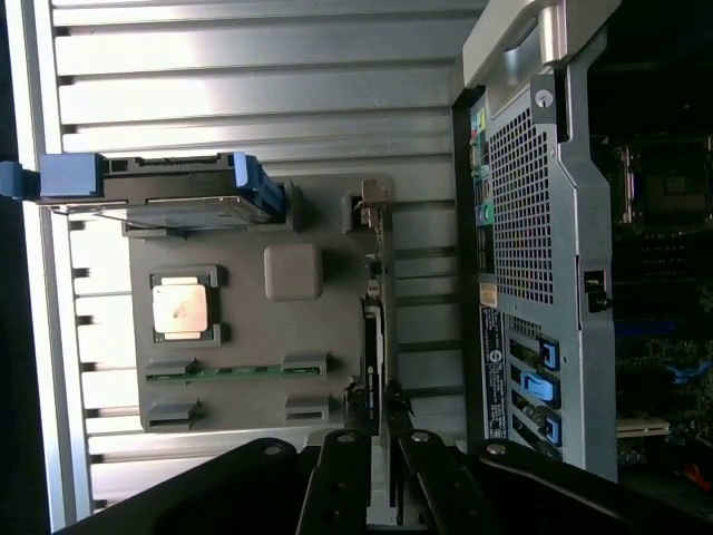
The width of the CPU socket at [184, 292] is 50 mm.
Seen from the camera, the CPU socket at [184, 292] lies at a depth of 345 mm.
